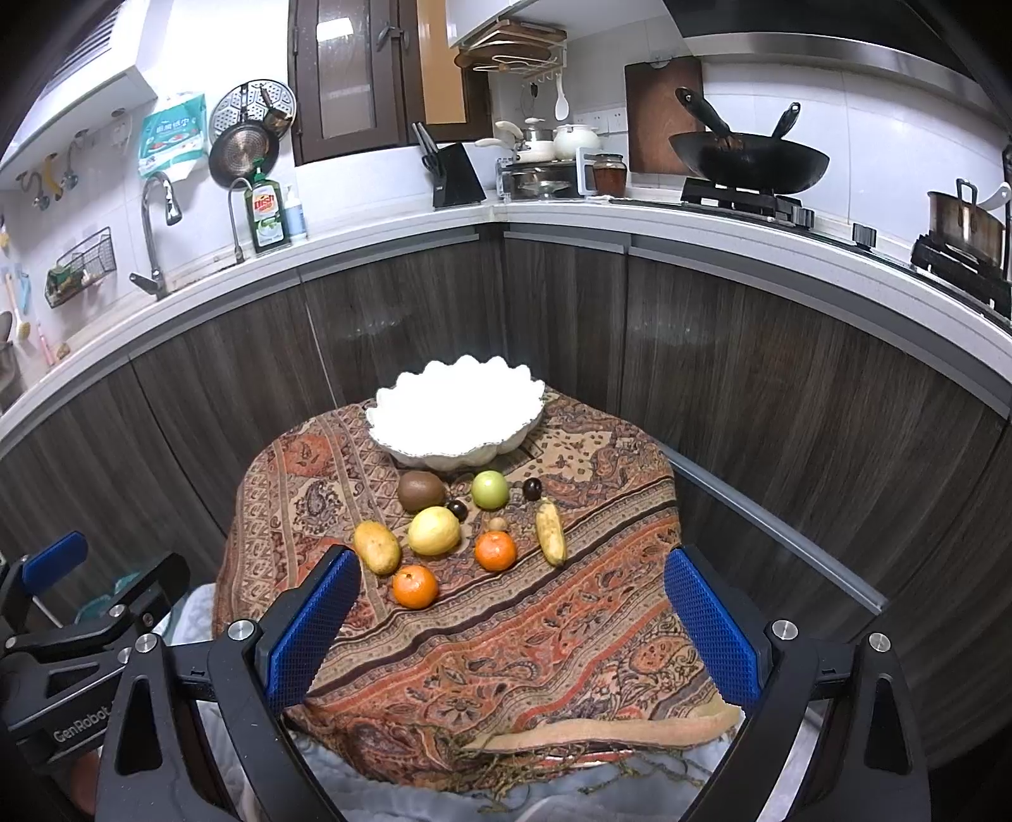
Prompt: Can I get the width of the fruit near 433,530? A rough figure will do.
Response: About 6 cm

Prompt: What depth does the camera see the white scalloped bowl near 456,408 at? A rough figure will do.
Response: About 69 cm

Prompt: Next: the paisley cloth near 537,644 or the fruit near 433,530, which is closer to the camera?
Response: The paisley cloth

